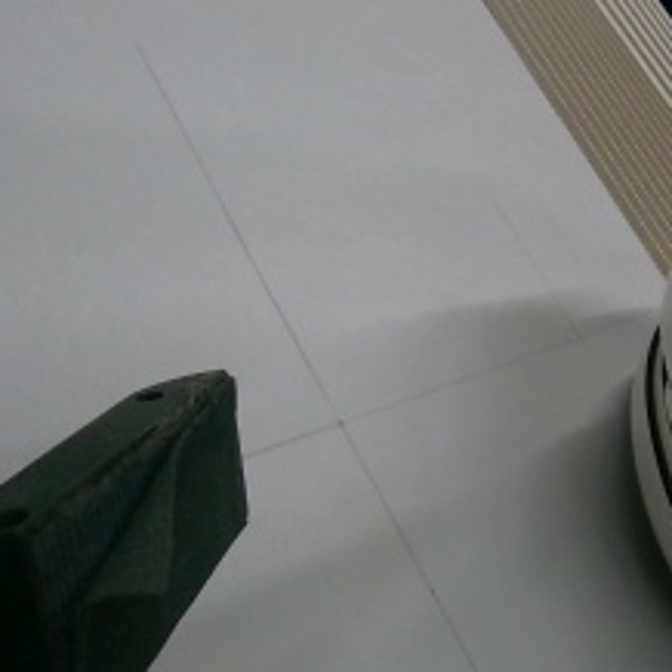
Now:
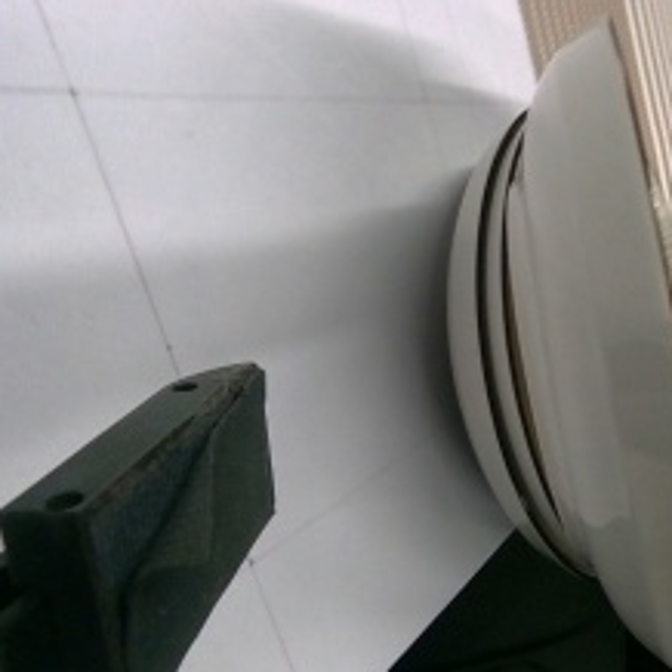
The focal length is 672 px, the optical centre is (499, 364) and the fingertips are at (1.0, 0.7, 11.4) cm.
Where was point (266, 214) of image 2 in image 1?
[480, 466]
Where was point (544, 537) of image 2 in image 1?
out of view
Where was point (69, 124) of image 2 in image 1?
[342, 445]
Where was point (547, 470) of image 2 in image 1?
out of view
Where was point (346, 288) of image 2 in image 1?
[553, 508]
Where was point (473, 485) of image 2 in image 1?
out of view
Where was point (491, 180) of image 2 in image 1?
[649, 385]
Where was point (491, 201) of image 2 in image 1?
[654, 403]
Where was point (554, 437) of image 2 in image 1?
out of view
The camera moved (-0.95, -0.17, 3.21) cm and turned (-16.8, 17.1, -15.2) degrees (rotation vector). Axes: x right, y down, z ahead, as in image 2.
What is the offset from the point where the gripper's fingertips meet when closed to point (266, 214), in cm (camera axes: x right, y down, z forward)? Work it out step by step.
Same point in image 1: (480, 466)
Lens distortion: small, but the point shifts too little to triangulate reliably
Estimated depth ≈ 16.4 cm
Right of the camera = (x − centre x) × depth / focal length = (266 − 499) × 16.4 / 672 = -5.7 cm
Down from the camera = (y − centre y) × depth / focal length = (214 − 364) × 16.4 / 672 = -3.7 cm
Offset = (right, down, depth) − fingertips = (-5.7, -3.7, 16.4) − (1.0, 0.7, 11.4) = (-6.7, -4.4, 5.0) cm
Between the fingers? no
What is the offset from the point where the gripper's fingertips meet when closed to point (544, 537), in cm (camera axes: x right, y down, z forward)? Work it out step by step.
Same point in image 1: out of view, so can't triangulate
Estimated depth ≈ 19.7 cm
Right of the camera = (x − centre x) × depth / focal length = (544 − 499) × 19.7 / 672 = 1.3 cm
Down from the camera = (y − centre y) × depth / focal length = (537 − 364) × 19.7 / 672 = 5.1 cm
Offset = (right, down, depth) − fingertips = (1.3, 5.1, 19.7) − (1.0, 0.7, 11.4) = (0.3, 4.4, 8.3) cm
Between the fingers? no
